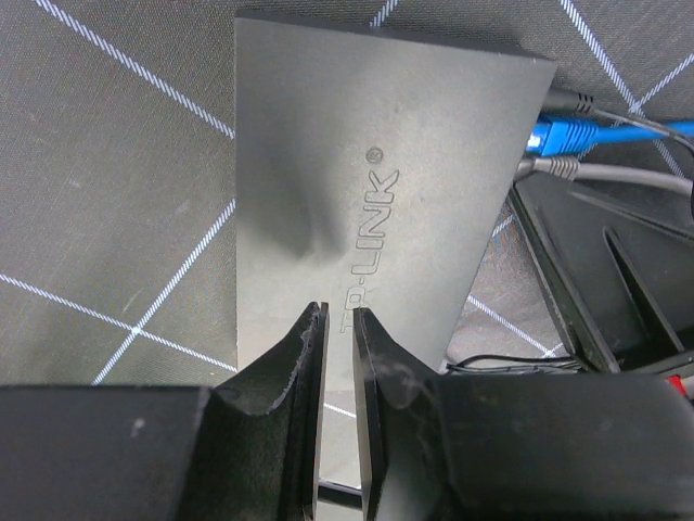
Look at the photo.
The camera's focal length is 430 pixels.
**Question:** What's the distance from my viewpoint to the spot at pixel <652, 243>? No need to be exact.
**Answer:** 15cm.

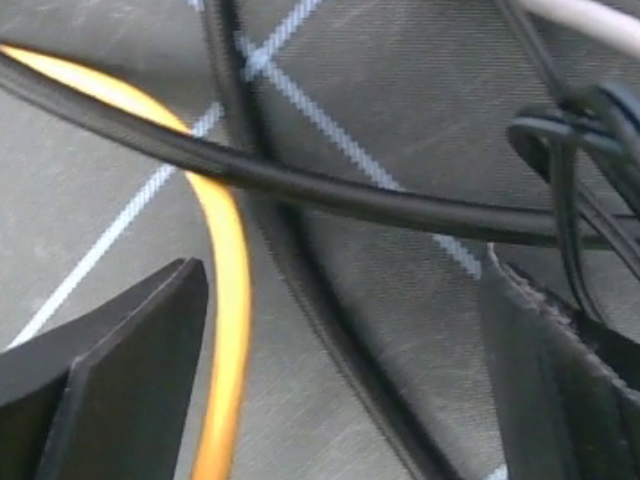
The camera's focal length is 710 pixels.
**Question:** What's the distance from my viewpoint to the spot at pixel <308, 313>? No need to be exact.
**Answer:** 16cm.

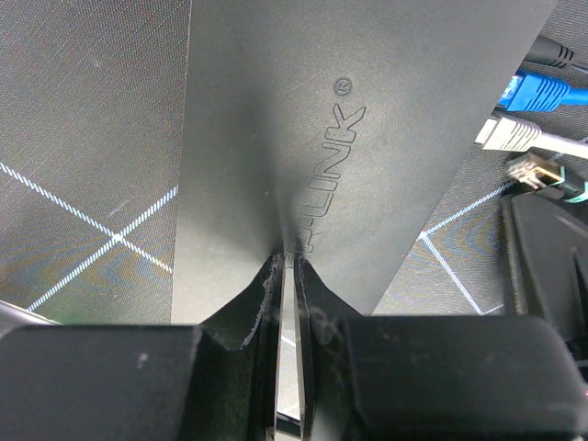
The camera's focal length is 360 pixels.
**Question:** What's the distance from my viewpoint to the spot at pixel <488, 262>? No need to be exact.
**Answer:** 21cm.

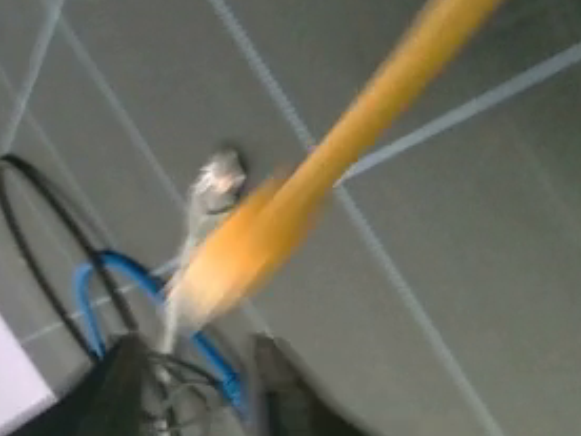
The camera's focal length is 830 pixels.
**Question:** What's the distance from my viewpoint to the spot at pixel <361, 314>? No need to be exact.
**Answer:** 27cm.

